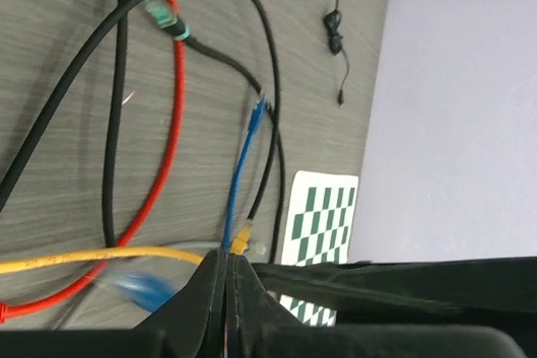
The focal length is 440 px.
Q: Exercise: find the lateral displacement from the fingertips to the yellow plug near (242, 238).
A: Right by 14 mm.
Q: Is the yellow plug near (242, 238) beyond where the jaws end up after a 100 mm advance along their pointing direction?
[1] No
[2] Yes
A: 2
